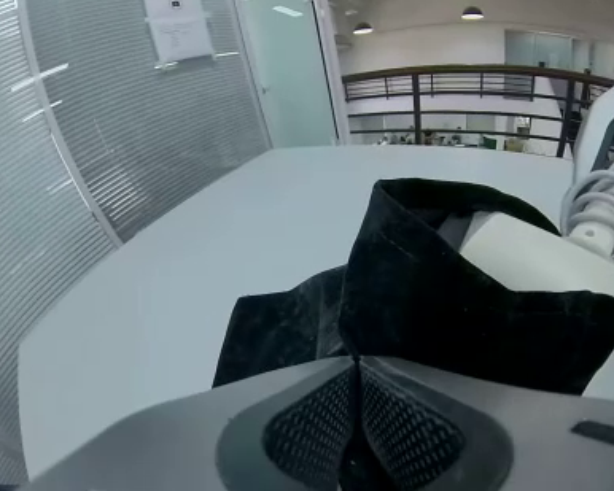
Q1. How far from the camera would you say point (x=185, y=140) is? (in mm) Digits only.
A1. 1089

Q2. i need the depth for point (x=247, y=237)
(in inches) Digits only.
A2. 16

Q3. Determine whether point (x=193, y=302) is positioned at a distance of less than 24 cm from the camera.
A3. no

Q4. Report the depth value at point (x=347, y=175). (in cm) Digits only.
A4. 53

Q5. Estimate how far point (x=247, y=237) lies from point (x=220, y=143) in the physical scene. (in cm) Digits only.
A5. 106

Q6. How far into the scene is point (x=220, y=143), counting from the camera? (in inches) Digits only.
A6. 49

